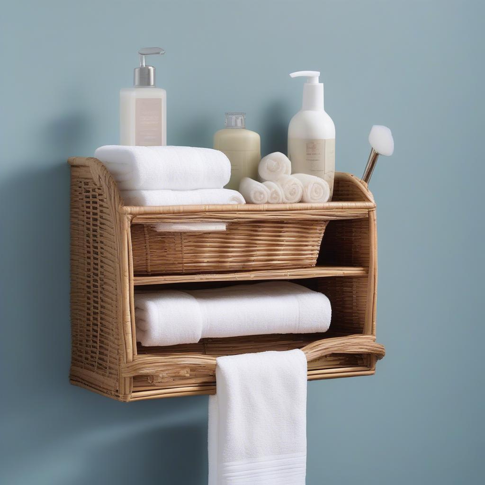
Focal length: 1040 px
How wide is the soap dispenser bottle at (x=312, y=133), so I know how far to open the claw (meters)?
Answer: 0.07 meters
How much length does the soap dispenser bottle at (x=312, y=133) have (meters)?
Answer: 0.20 meters
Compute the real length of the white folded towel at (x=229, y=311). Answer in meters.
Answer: 0.29 meters
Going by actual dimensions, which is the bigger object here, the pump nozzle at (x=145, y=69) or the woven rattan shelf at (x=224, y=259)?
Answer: the woven rattan shelf
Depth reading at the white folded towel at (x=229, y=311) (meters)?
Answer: 1.52 meters
